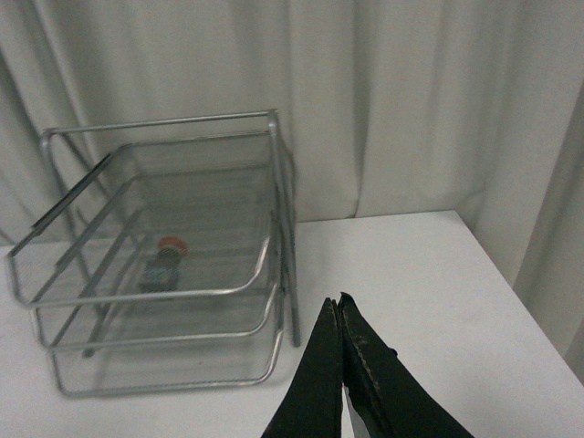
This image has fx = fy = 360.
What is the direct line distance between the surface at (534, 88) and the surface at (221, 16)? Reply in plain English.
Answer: The 3D distance between the surface at (534, 88) and the surface at (221, 16) comes to 17.3 inches.
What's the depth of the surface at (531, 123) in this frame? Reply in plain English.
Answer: Seen from the camera, the surface at (531, 123) lies at a depth of 20.6 inches.
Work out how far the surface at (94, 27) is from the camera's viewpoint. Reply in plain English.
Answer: The surface at (94, 27) is at a depth of 18.2 inches.
